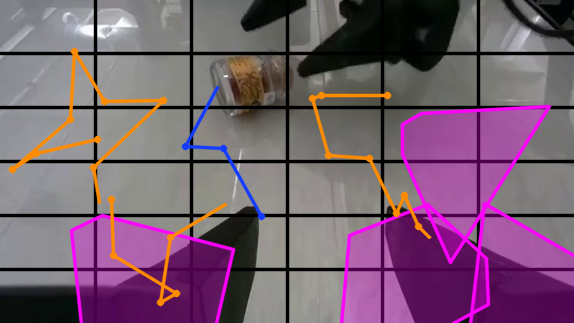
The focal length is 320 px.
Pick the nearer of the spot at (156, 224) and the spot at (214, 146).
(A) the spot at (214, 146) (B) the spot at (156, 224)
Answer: B
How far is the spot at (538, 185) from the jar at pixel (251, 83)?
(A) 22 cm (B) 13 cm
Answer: A
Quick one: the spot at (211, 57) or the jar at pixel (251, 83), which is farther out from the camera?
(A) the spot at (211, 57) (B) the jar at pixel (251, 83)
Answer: A
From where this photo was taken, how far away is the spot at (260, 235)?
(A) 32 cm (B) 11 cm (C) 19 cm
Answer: C
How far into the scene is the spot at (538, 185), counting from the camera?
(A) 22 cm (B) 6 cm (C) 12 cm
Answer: A
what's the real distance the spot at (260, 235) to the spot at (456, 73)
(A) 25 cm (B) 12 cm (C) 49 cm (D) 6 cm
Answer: A
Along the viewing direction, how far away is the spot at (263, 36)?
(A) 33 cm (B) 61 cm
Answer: A
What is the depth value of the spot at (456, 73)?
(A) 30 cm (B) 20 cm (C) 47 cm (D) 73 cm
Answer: A
